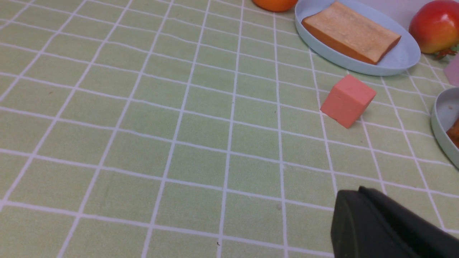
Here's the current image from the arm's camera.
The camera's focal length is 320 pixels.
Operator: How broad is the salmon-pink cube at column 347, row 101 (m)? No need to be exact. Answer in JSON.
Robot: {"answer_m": 0.04}
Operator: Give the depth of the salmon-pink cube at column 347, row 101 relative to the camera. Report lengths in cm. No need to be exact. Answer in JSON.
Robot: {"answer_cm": 32}
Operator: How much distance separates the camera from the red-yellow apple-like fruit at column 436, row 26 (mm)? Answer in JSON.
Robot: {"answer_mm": 454}
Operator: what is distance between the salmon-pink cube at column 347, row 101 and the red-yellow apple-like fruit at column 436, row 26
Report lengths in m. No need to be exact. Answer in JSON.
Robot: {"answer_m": 0.25}
